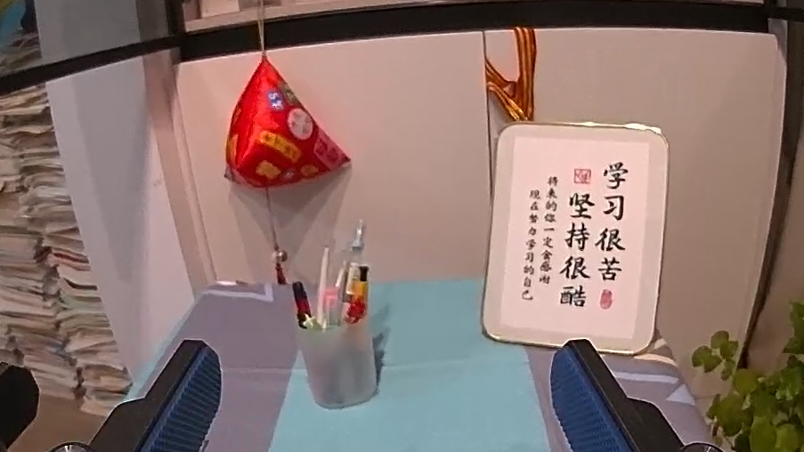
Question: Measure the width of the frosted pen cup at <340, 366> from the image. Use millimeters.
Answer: Probably around 64 millimeters.

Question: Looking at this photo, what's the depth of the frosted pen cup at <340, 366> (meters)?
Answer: Roughly 0.488 meters.

